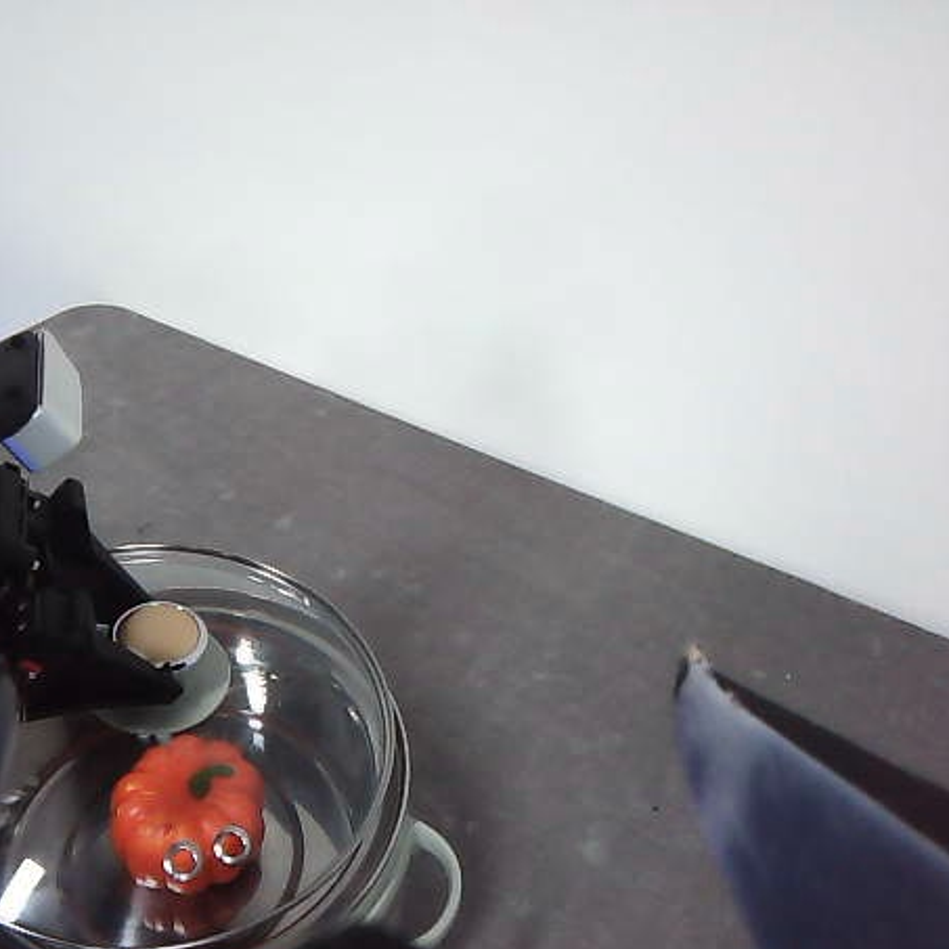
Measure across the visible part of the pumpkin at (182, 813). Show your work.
Physical size ≈ 7.8 cm
Opposite edges: (112, 813), (260, 813)
Apparent size = 260 - 112 = 148 px
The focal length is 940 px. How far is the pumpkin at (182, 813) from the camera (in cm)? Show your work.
Depth = focal length · physical size / apparent size = 940 · 7.8 / 148 = 49.5 cm
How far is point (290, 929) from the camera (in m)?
0.413
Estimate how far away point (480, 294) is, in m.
0.839
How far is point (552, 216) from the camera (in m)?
0.763
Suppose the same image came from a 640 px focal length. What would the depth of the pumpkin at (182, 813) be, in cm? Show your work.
Depth = focal length · physical size / apparent size = 640 · 7.8 / 148 = 33.7 cm
